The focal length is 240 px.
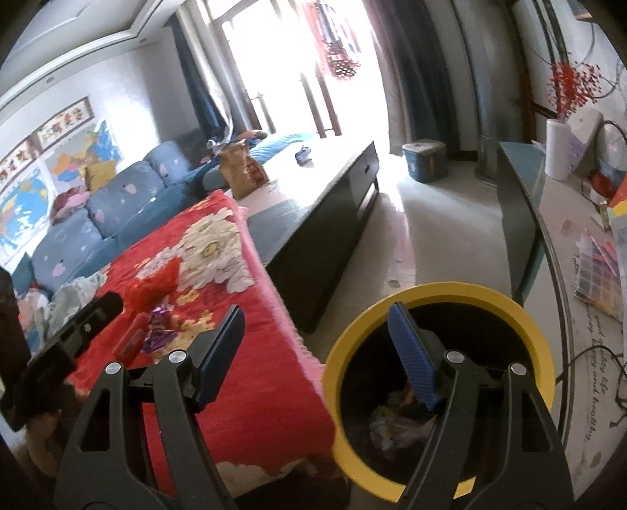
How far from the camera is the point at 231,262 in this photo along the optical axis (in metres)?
0.361

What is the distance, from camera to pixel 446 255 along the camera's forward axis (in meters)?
0.992

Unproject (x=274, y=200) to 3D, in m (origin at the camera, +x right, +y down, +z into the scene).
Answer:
(-0.155, -0.197, 0.945)

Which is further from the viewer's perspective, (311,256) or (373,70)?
(373,70)

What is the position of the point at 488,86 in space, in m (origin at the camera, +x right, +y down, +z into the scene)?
(1.075, -0.999, 0.920)

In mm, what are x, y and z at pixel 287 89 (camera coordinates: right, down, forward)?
(-283, -1749, 2210)

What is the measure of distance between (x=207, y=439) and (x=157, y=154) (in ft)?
10.471

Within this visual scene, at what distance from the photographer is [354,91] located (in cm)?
230.6

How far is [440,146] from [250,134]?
75.86 inches

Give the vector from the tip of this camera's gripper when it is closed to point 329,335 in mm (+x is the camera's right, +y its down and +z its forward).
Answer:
(61, 290, 755)

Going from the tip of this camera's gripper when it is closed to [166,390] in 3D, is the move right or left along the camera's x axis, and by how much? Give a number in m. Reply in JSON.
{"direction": "left", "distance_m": 0.046}

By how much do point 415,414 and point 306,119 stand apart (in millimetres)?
2687

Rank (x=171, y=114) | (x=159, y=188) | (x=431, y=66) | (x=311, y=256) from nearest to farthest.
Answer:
(x=311, y=256), (x=431, y=66), (x=159, y=188), (x=171, y=114)

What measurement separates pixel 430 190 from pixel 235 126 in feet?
7.335

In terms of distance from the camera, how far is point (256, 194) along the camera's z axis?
1068 mm

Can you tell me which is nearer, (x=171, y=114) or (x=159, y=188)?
(x=159, y=188)

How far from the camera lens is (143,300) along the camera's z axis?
33.6cm

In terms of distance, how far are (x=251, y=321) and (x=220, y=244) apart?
0.694 feet

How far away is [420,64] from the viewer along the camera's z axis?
1213mm

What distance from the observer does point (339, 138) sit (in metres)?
1.504

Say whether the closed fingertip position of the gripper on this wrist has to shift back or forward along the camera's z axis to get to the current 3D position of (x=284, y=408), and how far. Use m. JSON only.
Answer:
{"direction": "forward", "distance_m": 0.039}

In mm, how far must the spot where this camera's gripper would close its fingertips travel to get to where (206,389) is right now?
74

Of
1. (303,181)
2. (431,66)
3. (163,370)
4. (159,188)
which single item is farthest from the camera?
(159,188)

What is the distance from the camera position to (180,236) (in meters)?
0.561

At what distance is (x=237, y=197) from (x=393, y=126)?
1.370 meters

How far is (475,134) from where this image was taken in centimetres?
140.5

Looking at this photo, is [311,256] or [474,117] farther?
[474,117]
